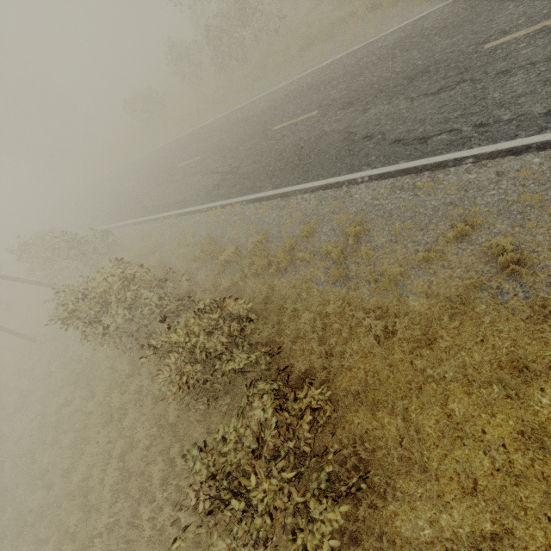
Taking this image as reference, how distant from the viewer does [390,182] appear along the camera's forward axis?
7520 millimetres

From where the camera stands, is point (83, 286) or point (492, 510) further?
point (83, 286)

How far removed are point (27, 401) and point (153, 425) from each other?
10474 millimetres

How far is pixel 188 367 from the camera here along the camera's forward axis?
531cm

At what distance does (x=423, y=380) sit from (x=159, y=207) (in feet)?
49.3

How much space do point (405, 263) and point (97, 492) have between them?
11.0 metres

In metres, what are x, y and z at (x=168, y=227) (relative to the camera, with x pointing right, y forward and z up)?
(-5.45, 14.02, 2.43)

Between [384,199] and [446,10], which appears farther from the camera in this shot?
[446,10]

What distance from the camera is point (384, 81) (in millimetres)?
9250

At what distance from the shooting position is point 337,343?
21.5 ft

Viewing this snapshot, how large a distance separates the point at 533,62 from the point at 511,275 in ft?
18.0

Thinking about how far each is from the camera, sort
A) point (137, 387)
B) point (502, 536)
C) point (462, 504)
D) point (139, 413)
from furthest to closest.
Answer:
point (137, 387) → point (139, 413) → point (462, 504) → point (502, 536)

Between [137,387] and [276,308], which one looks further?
[137,387]

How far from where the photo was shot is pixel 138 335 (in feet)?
32.5

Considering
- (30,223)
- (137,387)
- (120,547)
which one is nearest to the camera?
(120,547)

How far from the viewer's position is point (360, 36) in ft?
39.7

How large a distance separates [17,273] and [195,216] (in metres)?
26.8

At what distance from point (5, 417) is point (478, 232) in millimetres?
21335

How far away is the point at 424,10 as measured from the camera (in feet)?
33.7

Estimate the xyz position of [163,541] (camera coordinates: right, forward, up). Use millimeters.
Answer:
(-2628, 6445, -6214)

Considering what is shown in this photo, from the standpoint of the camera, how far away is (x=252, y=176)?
37.2 feet
